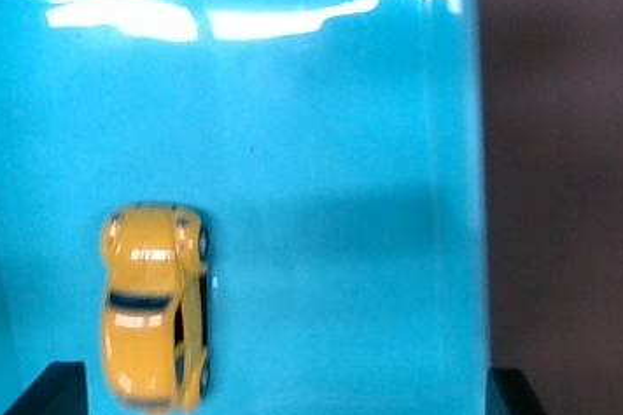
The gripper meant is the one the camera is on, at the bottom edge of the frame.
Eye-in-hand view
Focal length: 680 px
Estimate the distance between the fingertips and the car at pixel x=156, y=309. [meters] No need to be exact. Return JSON.
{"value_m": 0.16}
